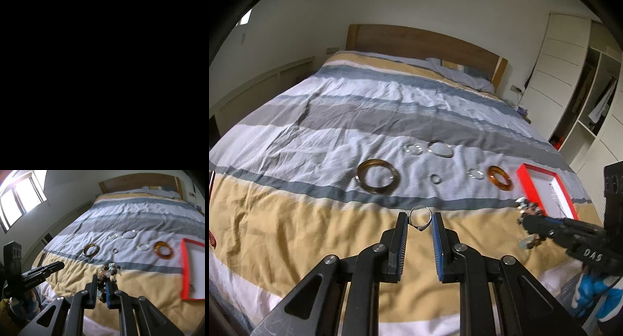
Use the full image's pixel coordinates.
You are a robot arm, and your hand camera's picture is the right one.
est. distance the red box @ column 545, row 191 to the spot at pixel column 340, row 212: 0.549 meters.
the red box @ column 545, row 191 range from camera: 0.390 meters.
distance between the spot at pixel column 459, row 148 and the spot at pixel column 465, row 272: 0.378 meters.
